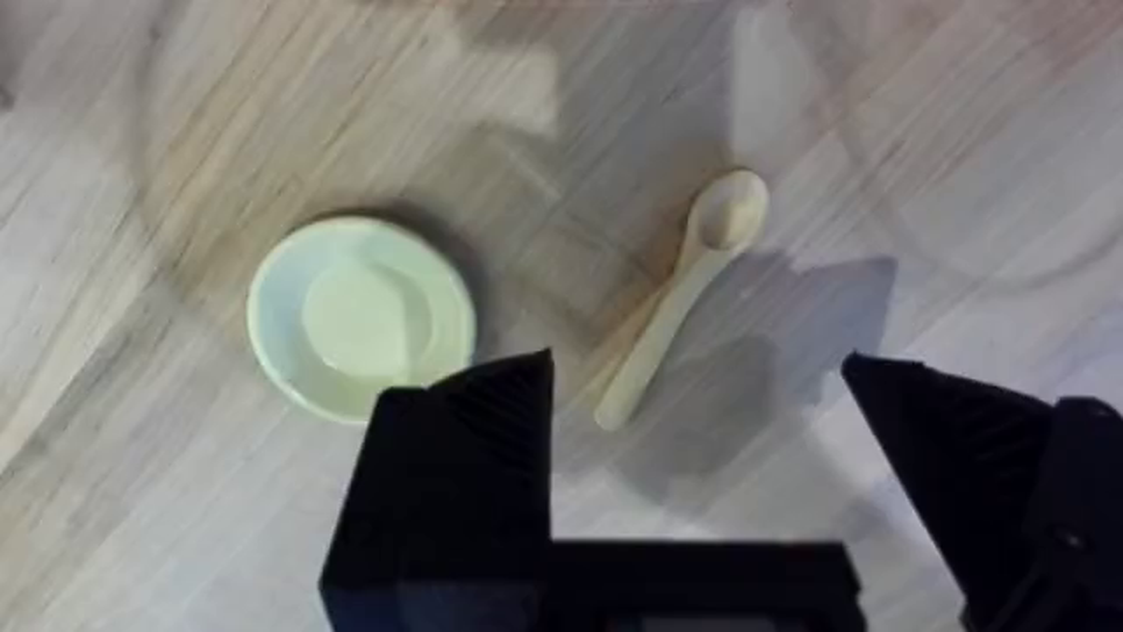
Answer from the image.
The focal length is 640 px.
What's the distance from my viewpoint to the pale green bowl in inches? About 9.2in.
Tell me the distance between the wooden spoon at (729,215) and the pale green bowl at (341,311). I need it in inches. Estimated: 5.7in.
